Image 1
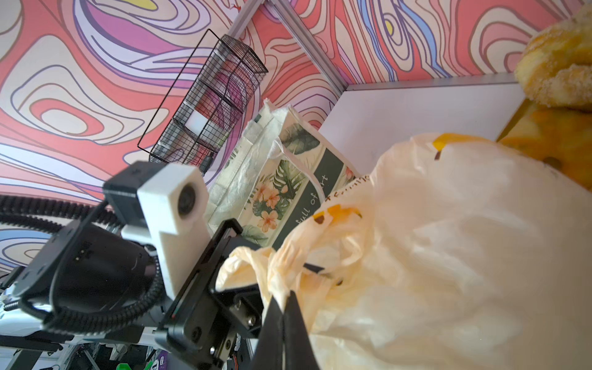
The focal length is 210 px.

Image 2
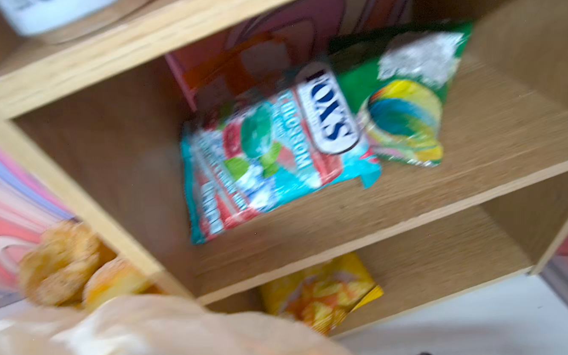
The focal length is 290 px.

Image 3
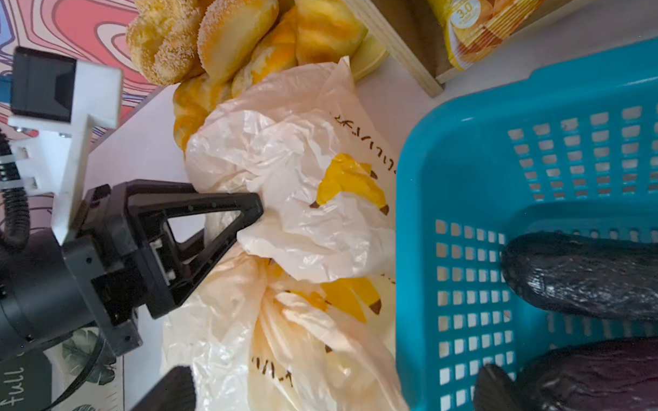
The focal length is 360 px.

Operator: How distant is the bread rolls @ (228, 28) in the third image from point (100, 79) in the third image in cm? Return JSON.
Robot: {"value_cm": 18.2}
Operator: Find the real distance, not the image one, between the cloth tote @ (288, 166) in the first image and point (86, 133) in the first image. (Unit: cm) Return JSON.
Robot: {"value_cm": 55.8}
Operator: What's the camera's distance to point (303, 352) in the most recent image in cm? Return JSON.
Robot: {"value_cm": 18.6}
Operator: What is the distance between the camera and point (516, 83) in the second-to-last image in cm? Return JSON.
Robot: {"value_cm": 25.7}
